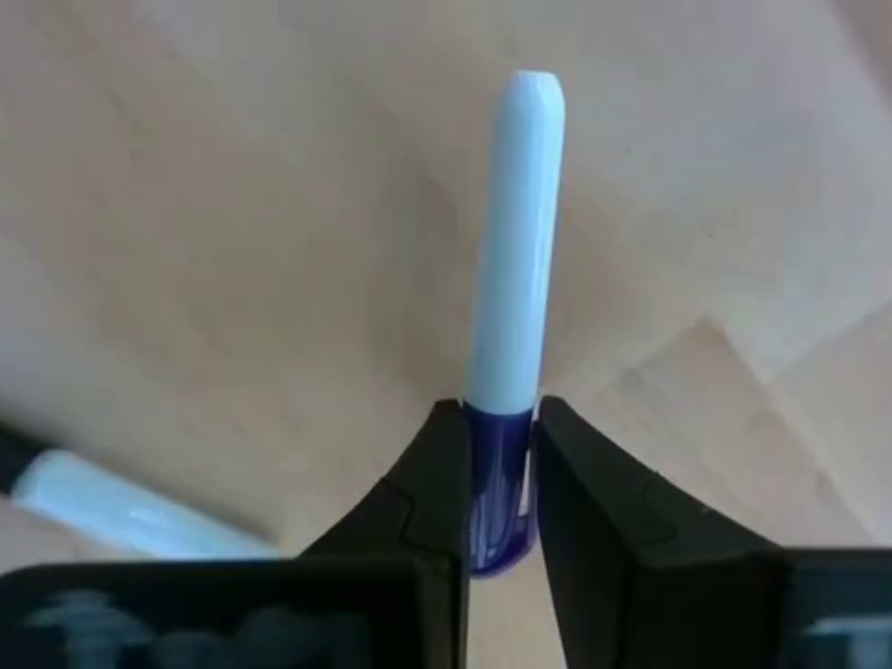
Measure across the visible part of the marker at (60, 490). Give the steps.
Actual size ~ 1.2 cm
Opposite edges: (49, 517), (75, 455)
Size in pixels = sqrt((75 - 49)**2 + (517 - 455)**2) = 67 px
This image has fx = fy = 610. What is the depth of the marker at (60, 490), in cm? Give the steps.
Depth = focal length * actual size / size in pixels = 610 * 1.2 / 67 = 10.9 cm
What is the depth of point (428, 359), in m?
0.116
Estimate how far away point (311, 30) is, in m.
0.097
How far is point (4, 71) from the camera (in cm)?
10.0
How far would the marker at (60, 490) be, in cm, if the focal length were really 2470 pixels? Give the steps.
Depth = focal length * actual size / size in pixels = 2470 * 1.2 / 67 = 44.2 cm
